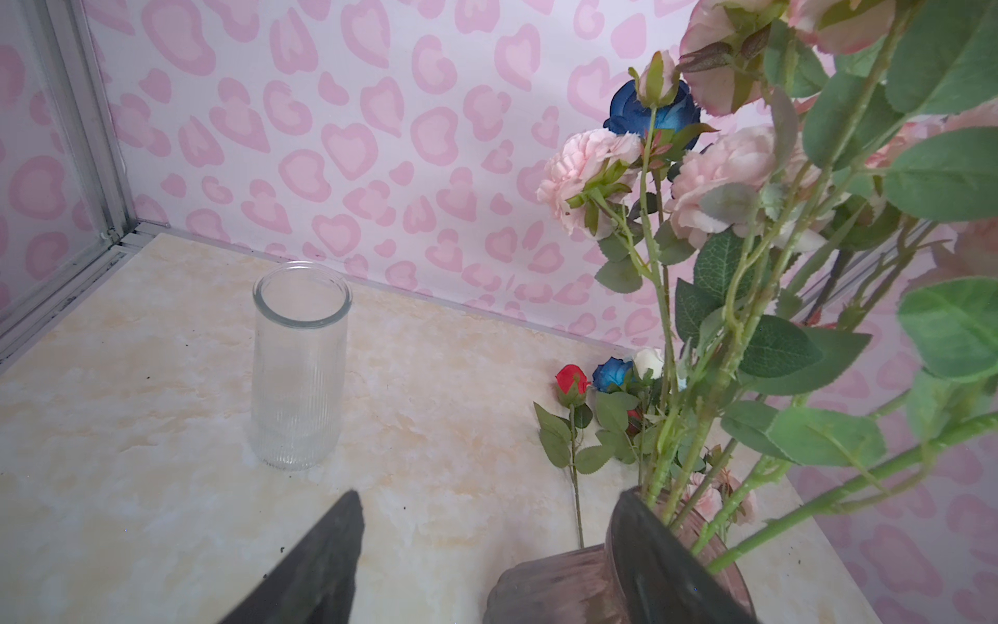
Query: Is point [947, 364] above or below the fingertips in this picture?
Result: above
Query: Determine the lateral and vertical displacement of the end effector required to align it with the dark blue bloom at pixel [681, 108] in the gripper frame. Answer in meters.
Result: right 0.142, up 0.097
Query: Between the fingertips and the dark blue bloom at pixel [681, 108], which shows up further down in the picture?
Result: the fingertips
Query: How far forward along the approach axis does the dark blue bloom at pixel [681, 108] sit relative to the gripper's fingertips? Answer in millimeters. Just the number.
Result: 218
